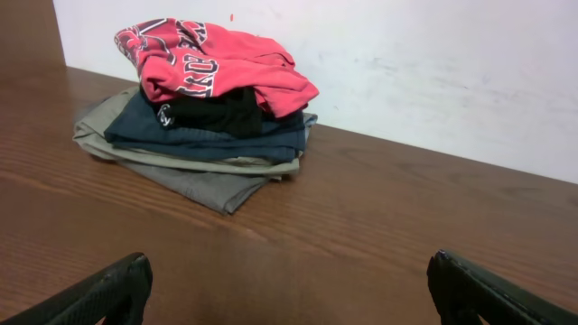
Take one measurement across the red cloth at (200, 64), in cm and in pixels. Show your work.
True size ≈ 22.0 cm
Edges: (125, 55), (304, 77)
Size in the image = √((304 - 125)² + (77 - 55)²) = 180 px
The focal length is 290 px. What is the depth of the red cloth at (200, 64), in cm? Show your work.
Depth = focal length · true size / size in the image = 290 · 22.0 / 180 = 35.4 cm
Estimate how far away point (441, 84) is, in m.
0.538
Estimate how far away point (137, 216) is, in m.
0.312
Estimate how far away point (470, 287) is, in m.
0.076
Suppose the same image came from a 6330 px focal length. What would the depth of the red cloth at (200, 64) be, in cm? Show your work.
Depth = focal length · true size / size in the image = 6330 · 22.0 / 180 = 773.7 cm
